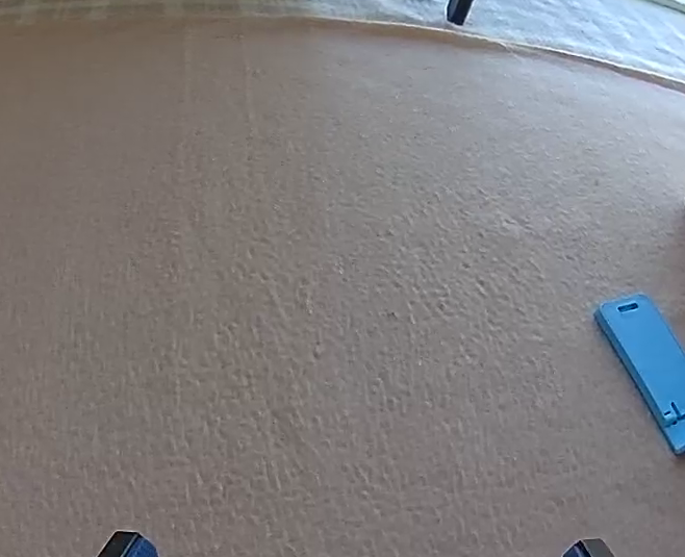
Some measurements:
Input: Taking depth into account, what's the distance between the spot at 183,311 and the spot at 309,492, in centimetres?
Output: Looks like 8.2 centimetres.
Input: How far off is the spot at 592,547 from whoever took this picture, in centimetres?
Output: 9.7 centimetres.
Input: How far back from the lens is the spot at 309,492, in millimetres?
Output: About 199 millimetres from the camera.
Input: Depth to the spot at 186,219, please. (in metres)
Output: Close to 0.262 metres.
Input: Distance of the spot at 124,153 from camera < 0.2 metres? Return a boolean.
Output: False
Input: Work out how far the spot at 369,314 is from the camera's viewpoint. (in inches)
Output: Close to 9.8 inches.
